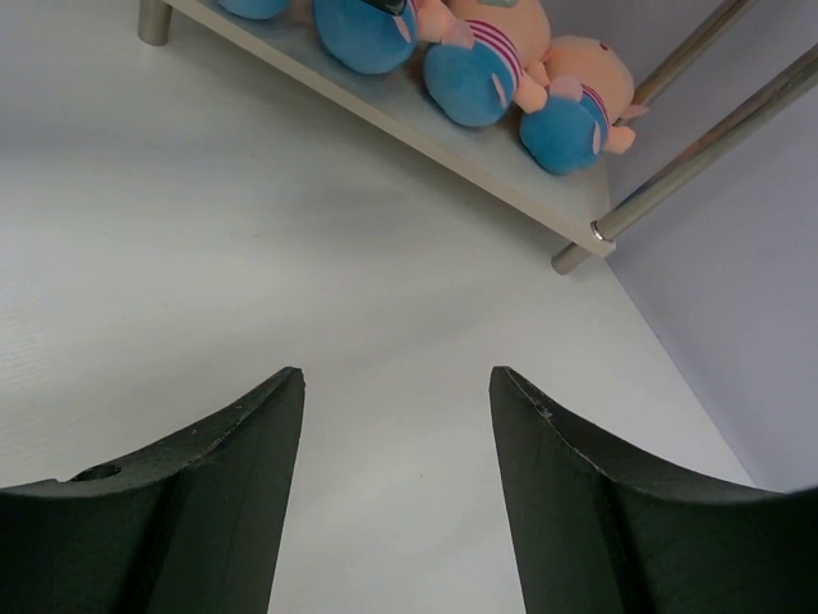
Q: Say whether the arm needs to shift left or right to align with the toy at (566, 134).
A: Right
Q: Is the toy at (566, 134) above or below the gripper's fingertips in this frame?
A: Above
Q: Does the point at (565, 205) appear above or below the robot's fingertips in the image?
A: Above
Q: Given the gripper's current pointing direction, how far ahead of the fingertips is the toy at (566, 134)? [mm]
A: 362 mm
